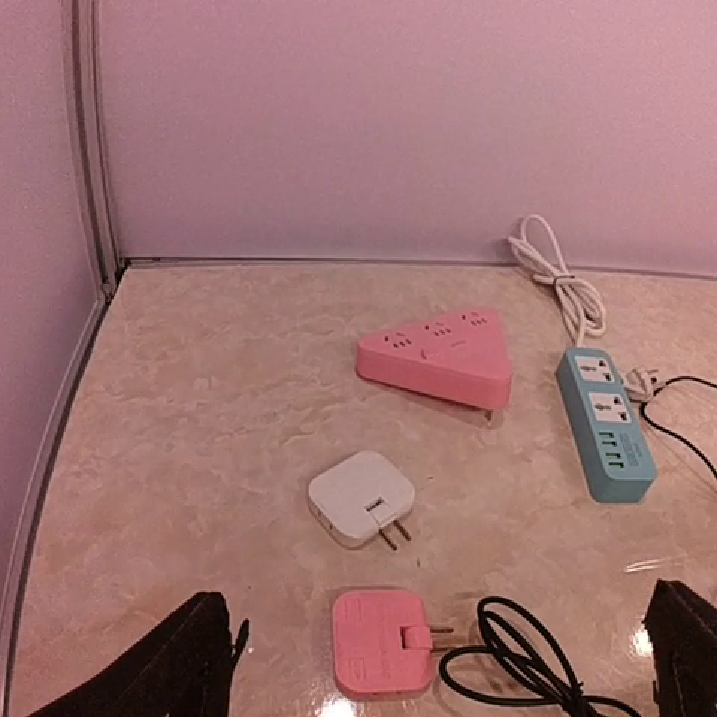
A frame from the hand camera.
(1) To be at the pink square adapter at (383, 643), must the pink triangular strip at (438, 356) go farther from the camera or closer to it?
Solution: closer
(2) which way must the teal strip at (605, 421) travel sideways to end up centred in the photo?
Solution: left
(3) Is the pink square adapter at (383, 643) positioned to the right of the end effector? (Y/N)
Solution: N.
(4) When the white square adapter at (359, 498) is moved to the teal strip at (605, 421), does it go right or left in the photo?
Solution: right
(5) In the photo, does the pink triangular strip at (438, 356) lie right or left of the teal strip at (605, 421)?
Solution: left
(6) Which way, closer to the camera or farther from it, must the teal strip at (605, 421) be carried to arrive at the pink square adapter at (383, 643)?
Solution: closer
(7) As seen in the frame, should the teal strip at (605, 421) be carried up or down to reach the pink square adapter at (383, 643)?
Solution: down
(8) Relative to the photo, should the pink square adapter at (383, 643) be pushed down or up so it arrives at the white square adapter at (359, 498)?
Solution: up
